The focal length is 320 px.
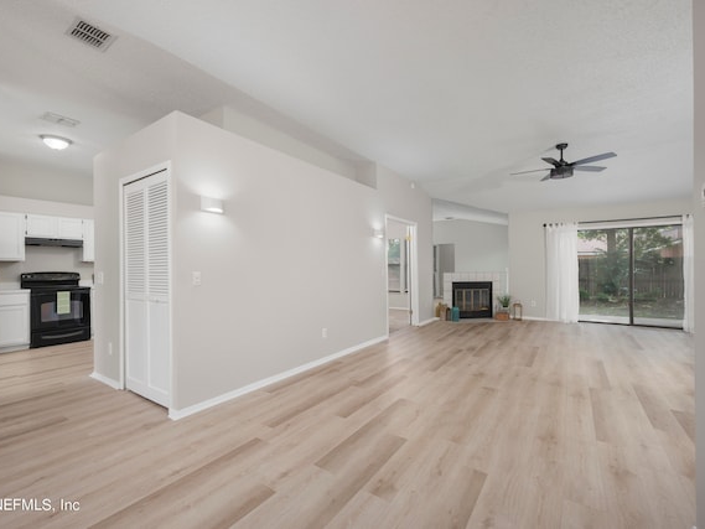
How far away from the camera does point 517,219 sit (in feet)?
28.1

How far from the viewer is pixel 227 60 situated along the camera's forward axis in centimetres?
264

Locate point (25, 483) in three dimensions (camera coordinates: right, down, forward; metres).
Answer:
(-1.87, 1.25, 1.77)

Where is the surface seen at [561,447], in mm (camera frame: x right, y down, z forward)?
(1404, 1236, 2250)

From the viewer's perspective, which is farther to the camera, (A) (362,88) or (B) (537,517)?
(A) (362,88)

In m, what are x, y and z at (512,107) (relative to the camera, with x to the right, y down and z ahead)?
(1.67, -1.66, 3.49)

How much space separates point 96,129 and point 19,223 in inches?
101

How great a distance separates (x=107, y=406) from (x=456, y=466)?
9.59ft

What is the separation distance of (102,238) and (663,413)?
221 inches

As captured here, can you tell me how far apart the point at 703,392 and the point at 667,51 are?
2686 mm

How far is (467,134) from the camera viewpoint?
4.20m

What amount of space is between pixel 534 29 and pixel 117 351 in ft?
15.2

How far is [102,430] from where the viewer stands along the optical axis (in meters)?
2.38

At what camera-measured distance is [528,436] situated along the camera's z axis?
7.88 ft

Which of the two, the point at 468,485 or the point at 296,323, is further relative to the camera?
the point at 296,323

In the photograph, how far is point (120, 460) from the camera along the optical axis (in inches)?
79.1

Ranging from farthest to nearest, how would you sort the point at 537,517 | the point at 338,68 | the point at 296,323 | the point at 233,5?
the point at 296,323, the point at 338,68, the point at 233,5, the point at 537,517

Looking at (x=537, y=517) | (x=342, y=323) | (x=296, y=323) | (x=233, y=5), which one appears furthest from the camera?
(x=342, y=323)

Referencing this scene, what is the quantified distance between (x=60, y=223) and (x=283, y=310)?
15.6 feet

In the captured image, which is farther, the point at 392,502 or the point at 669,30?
the point at 669,30

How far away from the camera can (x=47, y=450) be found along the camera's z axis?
2106 mm

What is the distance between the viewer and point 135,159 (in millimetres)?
3020

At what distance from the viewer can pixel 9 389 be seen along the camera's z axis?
3.15 m
